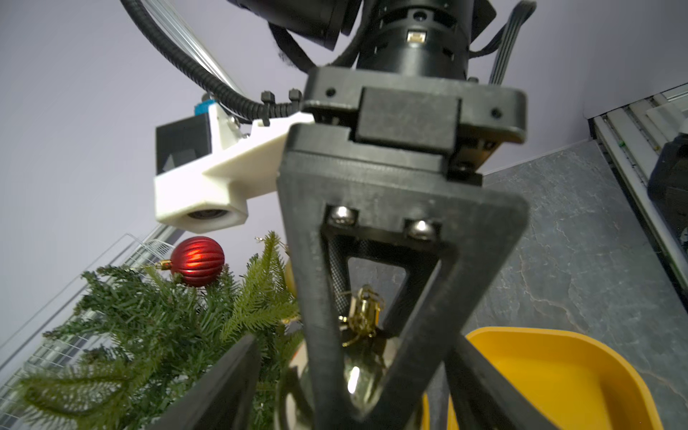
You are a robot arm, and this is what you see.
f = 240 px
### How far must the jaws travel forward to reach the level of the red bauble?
6.4 inches

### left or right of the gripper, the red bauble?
Left

